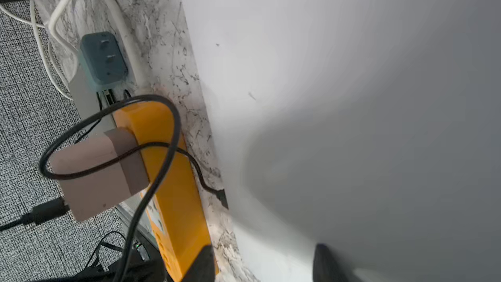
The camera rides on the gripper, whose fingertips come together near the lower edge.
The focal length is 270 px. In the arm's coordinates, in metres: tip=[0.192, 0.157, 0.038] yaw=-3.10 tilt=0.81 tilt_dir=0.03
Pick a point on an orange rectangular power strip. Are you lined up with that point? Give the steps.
Orange rectangular power strip: at (175, 210)
Where the gripper would land, going straight down: (300, 233)
Gap right in the picture ≈ -0.113 m
Gap up in the picture ≈ -0.065 m, after correcting for the viewing angle (in raw pixels, the point is above the landing spot)
Picture right, in the arm's axes = (cos(yaw), sin(yaw)) = (cos(-3.10), sin(-3.10)) = (-0.999, -0.042)
Picture up, in the arm's axes = (-sin(yaw), cos(yaw)) = (0.042, -0.999)
Move = gap right × picture right + gap up × picture up = -0.113 × (-0.999, -0.042) + (-0.065) × (0.042, -0.999) = (0.110, 0.070) m
New position = tip + move = (0.192, 0.157) + (0.110, 0.070) = (0.302, 0.227) m
Distance to move = √(0.110² + 0.070²) = 0.130 m
Lined up (within 0.02 m)? 0.130 ≥ 0.02, so no
